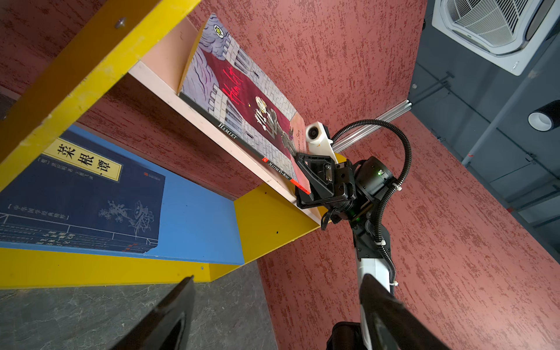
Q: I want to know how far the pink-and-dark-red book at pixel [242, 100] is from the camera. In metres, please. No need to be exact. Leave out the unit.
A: 0.22
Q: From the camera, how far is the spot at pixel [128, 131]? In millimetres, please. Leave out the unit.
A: 578
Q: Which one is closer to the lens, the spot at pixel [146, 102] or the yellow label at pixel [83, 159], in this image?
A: yellow label at pixel [83, 159]
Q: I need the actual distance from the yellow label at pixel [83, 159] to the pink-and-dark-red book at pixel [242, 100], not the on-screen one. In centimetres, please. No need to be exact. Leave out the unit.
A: 26
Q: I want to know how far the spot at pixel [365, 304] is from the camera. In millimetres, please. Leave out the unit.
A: 90
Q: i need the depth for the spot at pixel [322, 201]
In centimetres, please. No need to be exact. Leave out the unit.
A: 32
